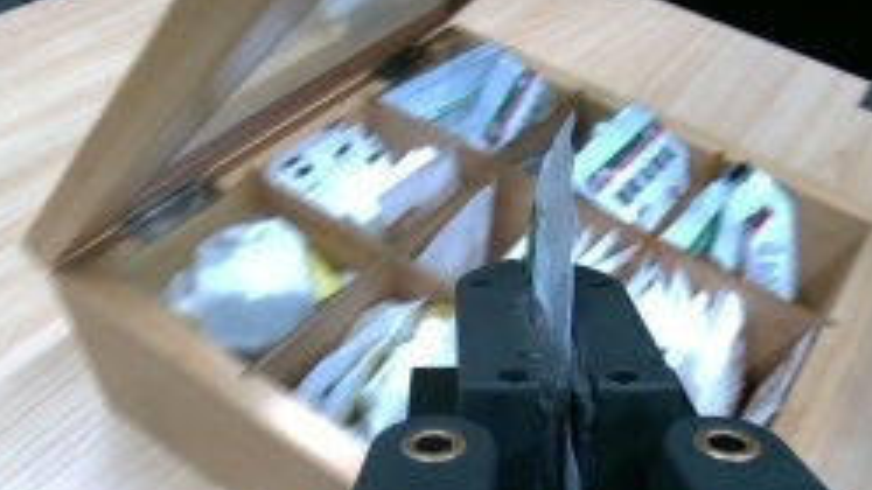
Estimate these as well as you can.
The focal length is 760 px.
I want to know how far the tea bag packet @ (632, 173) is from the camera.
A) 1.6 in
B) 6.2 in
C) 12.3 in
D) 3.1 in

C

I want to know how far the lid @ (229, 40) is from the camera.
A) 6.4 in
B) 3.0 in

A

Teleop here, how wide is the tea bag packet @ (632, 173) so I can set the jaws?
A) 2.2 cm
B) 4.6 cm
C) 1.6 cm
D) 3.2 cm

B

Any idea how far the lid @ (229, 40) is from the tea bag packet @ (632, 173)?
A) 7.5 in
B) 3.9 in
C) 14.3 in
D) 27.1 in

A

